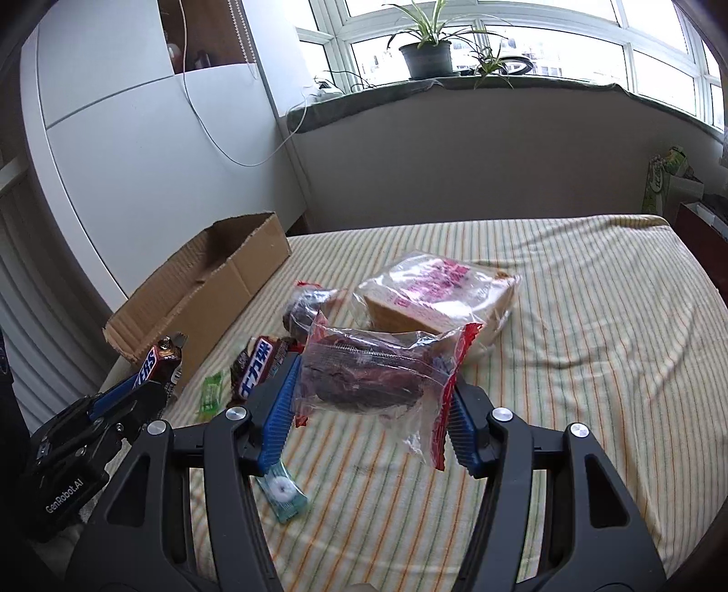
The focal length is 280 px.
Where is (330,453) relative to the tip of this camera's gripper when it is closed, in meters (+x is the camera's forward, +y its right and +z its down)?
(0.030, -0.024, 0.072)

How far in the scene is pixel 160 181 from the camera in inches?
15.39

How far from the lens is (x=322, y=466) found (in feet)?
0.50

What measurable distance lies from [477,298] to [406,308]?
0.169 feet

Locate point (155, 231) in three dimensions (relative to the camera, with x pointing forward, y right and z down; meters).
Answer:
(0.397, -0.380, -0.103)

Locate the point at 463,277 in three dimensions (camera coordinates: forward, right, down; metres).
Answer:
(0.209, 0.076, -0.008)

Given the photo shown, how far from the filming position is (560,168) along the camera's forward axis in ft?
1.82

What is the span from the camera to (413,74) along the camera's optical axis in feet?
1.97

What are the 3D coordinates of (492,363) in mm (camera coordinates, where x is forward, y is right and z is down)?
(183, 92, 55)

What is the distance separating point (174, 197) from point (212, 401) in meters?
0.42

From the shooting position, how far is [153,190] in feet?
1.25

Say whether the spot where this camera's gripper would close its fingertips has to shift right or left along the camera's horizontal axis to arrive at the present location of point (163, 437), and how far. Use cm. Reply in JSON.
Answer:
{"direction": "left", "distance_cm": 5.9}

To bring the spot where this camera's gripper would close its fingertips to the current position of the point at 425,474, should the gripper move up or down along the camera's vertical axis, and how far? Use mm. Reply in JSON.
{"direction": "down", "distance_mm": 73}

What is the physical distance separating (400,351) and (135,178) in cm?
52.6

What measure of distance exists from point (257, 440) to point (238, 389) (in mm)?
150

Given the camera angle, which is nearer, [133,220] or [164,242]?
[133,220]

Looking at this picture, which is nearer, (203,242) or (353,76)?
(203,242)

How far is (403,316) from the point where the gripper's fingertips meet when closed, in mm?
76

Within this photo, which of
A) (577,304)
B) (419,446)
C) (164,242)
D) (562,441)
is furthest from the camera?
(164,242)

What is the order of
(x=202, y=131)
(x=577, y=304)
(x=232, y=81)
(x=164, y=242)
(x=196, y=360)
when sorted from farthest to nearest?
(x=232, y=81)
(x=202, y=131)
(x=164, y=242)
(x=196, y=360)
(x=577, y=304)

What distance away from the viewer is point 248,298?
0.31 metres

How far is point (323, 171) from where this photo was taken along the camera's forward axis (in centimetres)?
77.9

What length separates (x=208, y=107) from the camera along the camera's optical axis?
1.521 feet

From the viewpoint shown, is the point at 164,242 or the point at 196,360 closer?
the point at 196,360

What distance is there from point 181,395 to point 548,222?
1.513 feet

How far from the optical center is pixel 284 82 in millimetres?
689

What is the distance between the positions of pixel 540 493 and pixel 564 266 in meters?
0.21
